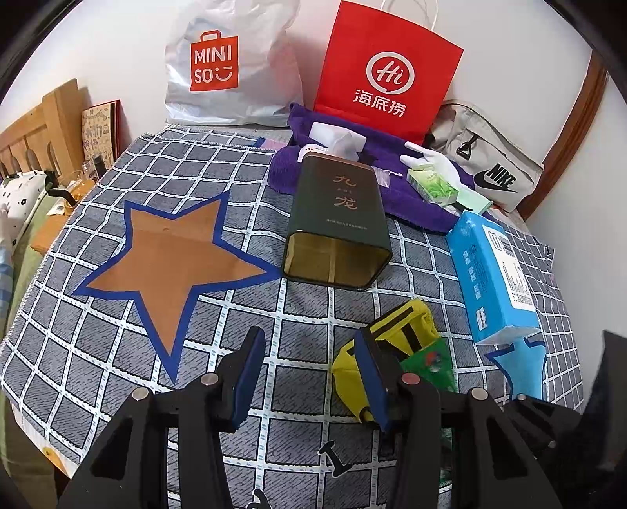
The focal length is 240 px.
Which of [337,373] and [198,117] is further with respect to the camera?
[198,117]

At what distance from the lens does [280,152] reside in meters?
0.256

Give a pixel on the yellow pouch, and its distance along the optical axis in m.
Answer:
(403,325), 0.185 m

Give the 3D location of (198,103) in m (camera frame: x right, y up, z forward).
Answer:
(-0.184, 0.280, 0.297)

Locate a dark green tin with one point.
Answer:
(336, 218)

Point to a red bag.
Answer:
(384,65)

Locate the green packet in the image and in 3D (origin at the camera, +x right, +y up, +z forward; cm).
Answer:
(428, 362), at (8.6, -6.6, 15.1)

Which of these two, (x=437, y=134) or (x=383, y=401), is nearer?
(x=383, y=401)

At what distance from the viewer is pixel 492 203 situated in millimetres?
321

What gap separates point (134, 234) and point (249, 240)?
12.3cm

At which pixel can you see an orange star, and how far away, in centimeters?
(172, 253), 19.5 centimeters

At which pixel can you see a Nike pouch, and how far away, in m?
(489,165), 0.370 m

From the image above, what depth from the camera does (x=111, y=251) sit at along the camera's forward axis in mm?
176

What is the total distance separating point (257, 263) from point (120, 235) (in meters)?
0.152

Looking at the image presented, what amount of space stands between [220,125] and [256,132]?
71 mm

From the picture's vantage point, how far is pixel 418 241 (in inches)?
10.86

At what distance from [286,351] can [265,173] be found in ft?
0.708

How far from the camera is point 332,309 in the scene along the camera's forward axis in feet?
0.661

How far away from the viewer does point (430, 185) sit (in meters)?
0.308

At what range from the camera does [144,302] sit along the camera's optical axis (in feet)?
0.540

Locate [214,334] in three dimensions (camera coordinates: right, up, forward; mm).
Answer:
(-71, -46, 166)

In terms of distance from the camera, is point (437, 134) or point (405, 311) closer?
point (405, 311)

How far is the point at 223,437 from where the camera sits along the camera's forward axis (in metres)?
0.127
